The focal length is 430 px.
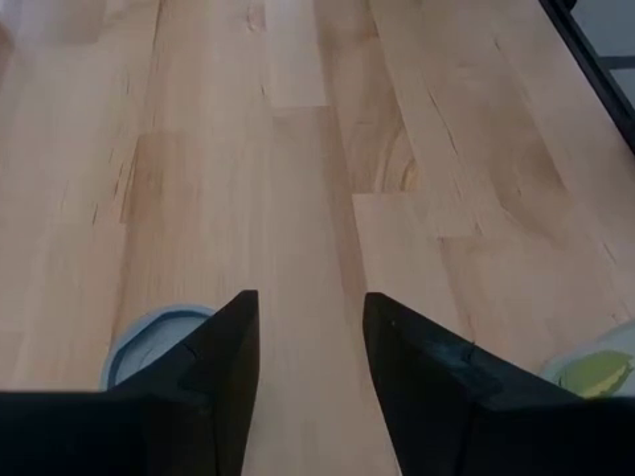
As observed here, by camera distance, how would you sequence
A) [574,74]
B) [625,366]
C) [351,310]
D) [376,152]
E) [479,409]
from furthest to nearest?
[574,74] → [376,152] → [351,310] → [625,366] → [479,409]

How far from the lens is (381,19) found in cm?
37.3

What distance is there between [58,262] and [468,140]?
27.5 centimetres

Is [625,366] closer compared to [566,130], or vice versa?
[625,366]

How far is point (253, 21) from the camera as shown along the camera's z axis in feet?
1.184

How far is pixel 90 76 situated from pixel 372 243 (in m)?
0.250

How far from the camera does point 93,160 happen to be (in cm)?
27.3

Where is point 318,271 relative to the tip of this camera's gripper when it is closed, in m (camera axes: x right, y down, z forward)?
(-0.001, -0.001, 0.135)

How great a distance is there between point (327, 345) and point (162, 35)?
11.32 inches

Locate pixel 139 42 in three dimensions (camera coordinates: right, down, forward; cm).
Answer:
(-14.5, -15.9, 33.8)

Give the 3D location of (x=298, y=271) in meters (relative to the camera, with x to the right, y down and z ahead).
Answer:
(-0.011, 0.019, 0.244)

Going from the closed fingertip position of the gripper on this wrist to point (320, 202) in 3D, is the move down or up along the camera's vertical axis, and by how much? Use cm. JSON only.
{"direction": "up", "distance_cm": 4.2}

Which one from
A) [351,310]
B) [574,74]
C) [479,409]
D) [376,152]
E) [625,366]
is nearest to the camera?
[479,409]

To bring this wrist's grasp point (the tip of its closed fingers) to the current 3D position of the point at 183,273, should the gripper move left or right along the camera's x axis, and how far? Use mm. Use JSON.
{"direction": "left", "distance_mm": 77}

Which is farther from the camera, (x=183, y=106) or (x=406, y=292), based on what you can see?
(x=183, y=106)

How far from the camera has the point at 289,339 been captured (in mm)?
224

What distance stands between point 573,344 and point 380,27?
281 millimetres

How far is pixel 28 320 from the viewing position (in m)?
0.215

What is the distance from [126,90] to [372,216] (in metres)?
0.205

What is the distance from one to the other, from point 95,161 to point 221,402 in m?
0.261

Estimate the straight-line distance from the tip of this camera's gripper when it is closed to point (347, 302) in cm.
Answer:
12.9

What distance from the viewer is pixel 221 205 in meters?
0.263

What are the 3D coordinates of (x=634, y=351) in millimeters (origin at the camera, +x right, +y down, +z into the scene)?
(115, 41, 164)

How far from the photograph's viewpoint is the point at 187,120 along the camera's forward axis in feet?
0.976

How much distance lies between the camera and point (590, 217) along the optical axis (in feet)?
0.916

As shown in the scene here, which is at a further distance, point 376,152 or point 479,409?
point 376,152

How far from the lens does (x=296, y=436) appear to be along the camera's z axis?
0.655ft
